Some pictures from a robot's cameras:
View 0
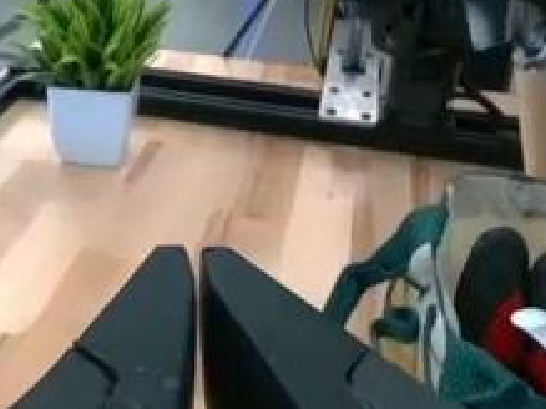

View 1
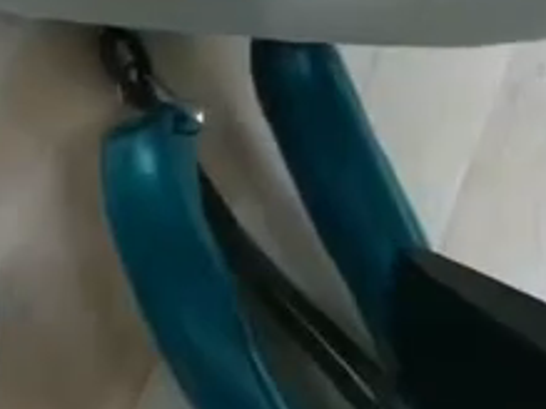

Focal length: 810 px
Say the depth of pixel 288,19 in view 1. 0.083 meters
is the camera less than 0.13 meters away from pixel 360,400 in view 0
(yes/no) Yes
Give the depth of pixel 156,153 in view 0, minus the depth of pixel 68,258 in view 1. 0.561 meters
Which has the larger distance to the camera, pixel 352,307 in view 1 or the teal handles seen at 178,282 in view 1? Pixel 352,307 in view 1
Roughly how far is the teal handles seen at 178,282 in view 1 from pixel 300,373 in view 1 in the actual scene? 0.032 meters
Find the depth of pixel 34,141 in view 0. 0.664 meters
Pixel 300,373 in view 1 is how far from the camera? 0.134 meters
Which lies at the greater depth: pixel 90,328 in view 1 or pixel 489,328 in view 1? Pixel 90,328 in view 1
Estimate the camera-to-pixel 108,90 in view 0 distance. 0.605 meters
